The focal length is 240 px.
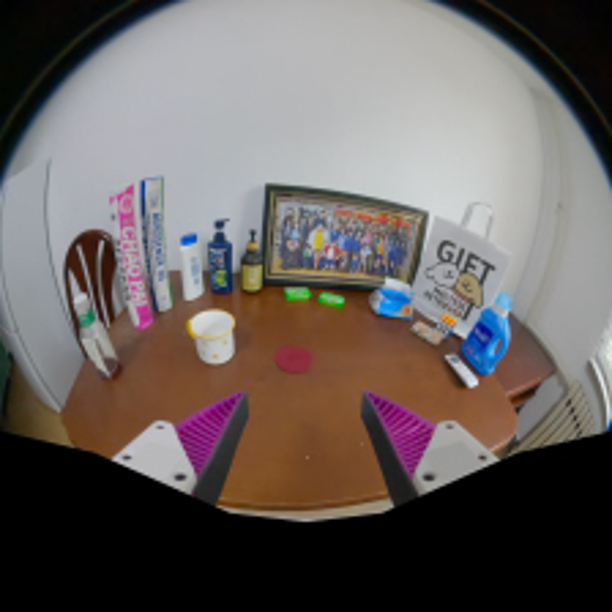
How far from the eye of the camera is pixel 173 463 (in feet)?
0.205

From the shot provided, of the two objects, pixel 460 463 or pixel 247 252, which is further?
pixel 247 252

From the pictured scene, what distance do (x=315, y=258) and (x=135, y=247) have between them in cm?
57.7

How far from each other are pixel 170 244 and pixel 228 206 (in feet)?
0.904

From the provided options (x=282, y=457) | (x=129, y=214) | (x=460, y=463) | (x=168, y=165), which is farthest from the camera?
(x=168, y=165)

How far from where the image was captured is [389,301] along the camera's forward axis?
0.738 meters

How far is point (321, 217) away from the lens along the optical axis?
76.5cm

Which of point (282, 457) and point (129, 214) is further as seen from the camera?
point (129, 214)

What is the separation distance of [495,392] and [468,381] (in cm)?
13.2

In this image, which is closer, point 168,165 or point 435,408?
point 435,408

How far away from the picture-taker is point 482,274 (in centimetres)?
59.3

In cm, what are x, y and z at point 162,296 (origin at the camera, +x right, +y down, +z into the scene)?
(-42.0, -2.4, 60.1)

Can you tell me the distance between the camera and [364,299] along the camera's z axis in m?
0.838

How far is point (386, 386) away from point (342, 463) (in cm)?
22.0

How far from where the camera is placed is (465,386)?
20.14 inches

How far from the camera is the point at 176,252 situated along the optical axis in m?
0.811

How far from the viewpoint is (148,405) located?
1.200ft

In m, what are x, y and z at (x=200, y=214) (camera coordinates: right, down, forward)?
(-0.382, -0.323, 0.752)

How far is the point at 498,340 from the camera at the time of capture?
50.6cm

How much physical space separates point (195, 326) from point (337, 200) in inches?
23.12

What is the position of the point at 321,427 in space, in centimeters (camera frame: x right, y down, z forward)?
(2.5, 23.0, 40.5)

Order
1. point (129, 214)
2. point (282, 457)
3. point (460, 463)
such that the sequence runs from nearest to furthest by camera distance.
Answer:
point (460, 463), point (282, 457), point (129, 214)

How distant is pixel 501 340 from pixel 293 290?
0.671 m
